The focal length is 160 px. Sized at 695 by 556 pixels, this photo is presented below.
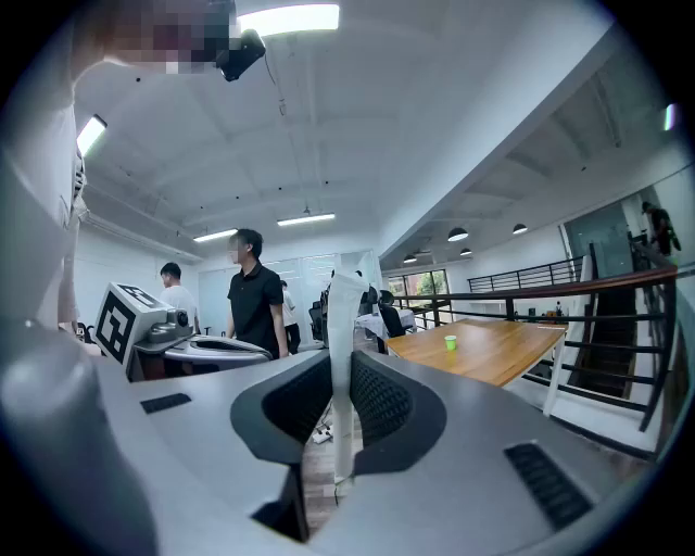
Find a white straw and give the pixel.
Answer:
(348, 315)

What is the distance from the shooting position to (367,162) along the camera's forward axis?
300.9cm

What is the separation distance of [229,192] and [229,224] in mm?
1192

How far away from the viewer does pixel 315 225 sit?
14.795ft

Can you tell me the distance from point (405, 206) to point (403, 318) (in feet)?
6.29

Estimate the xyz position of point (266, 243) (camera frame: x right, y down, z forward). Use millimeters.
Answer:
(-2297, -881, 4373)

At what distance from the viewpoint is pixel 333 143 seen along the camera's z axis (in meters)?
2.47

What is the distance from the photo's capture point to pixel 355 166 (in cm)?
310.7

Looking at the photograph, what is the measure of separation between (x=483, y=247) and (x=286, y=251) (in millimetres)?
8167

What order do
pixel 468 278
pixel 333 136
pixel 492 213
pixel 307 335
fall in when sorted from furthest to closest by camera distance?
pixel 468 278 > pixel 492 213 > pixel 307 335 > pixel 333 136

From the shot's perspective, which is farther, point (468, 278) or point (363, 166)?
point (468, 278)

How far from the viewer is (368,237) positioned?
181.73 inches

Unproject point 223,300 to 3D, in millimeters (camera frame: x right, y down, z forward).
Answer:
(-3639, 752, 4132)

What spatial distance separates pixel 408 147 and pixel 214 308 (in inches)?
240.92

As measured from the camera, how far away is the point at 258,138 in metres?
2.04

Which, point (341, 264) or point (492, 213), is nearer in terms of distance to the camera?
point (341, 264)

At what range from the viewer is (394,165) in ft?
9.05

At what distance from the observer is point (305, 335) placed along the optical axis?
166.24 inches
